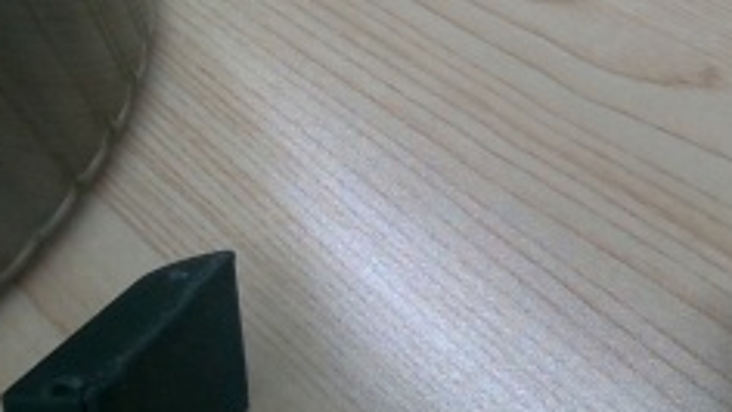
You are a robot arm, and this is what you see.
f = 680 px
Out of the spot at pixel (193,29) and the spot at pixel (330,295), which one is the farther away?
Looking at the spot at pixel (193,29) and the spot at pixel (330,295), the one further back is the spot at pixel (193,29).
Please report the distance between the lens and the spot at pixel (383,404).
The spot at pixel (383,404) lies at roughly 9.8 cm from the camera.
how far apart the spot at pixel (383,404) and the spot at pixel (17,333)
The spot at pixel (17,333) lies at a distance from the spot at pixel (383,404) of about 5.9 cm.
